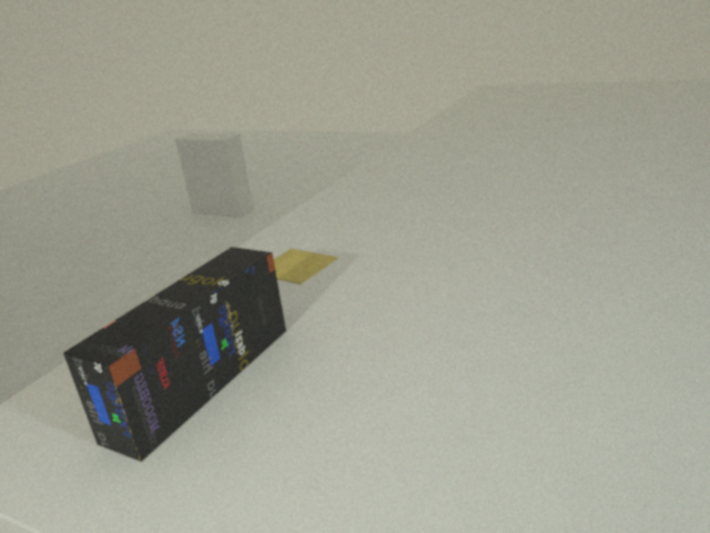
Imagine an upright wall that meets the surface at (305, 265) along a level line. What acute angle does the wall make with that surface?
90 deg.
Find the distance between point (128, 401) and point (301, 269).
33 centimeters.
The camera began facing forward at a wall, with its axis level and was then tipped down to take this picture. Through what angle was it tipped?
25 deg.
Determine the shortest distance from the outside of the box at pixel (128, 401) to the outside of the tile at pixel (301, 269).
10 centimeters.
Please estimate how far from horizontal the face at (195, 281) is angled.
0 deg.
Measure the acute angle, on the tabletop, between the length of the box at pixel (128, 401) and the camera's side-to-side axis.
62 deg.
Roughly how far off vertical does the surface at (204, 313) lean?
0 deg.
